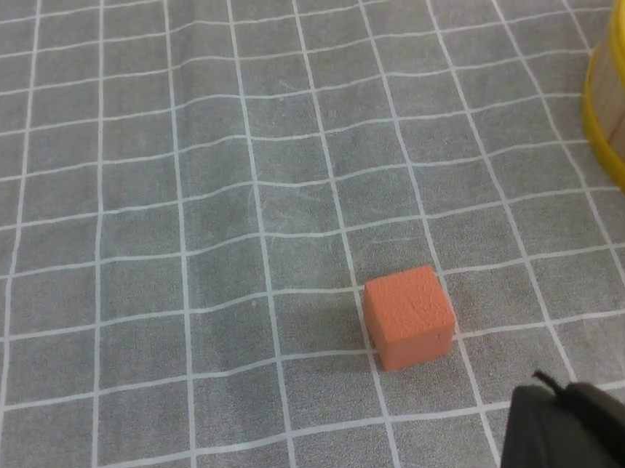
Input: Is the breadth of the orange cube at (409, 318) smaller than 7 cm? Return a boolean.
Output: true
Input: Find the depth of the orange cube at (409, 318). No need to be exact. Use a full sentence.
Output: The distance from the camera to the orange cube at (409, 318) is 0.31 m.
